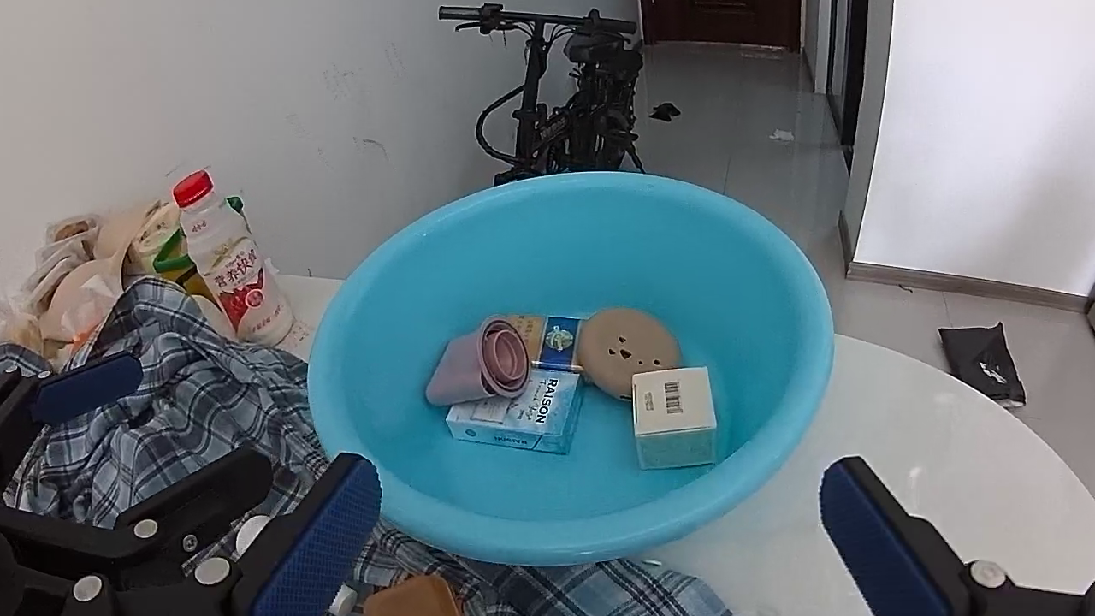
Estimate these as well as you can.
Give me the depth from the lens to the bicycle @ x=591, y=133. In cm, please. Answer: 171
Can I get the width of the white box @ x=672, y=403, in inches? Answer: 2
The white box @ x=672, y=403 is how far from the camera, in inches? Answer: 13
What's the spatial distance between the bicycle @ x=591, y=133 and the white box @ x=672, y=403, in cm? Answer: 154
